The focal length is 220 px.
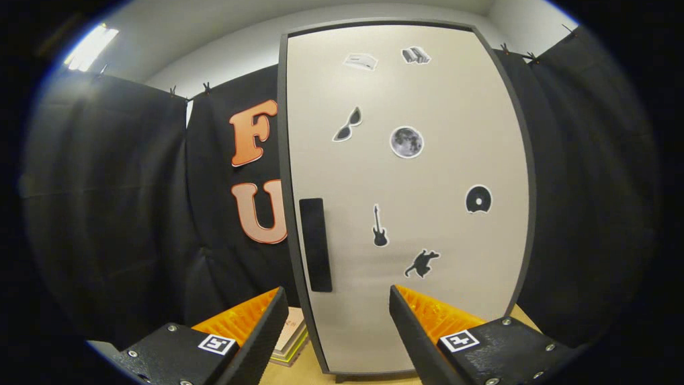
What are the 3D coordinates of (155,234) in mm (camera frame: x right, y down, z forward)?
(-854, 213, 723)

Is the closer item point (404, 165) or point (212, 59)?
point (404, 165)

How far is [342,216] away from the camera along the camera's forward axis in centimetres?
31.3

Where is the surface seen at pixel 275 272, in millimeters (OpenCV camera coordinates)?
(-298, 407, 893)

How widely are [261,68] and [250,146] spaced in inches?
20.57

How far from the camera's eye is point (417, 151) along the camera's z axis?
0.969ft

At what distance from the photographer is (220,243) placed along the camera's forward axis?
3.064 feet

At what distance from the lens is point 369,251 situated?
1.010ft

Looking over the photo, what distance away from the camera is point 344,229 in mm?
313

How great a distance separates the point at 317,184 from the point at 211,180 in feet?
2.807

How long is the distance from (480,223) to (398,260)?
0.140 meters

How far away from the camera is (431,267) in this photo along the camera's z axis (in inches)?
11.57

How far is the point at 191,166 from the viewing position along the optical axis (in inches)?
37.20

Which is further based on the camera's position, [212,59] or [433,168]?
[212,59]

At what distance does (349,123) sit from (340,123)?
14 millimetres

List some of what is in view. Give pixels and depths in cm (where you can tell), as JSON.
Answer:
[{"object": "shoe cabinet", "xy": [412, 217], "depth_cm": 29.8}, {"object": "handle", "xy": [315, 243]}]

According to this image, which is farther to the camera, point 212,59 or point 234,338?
point 212,59

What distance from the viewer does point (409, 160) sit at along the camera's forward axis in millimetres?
297
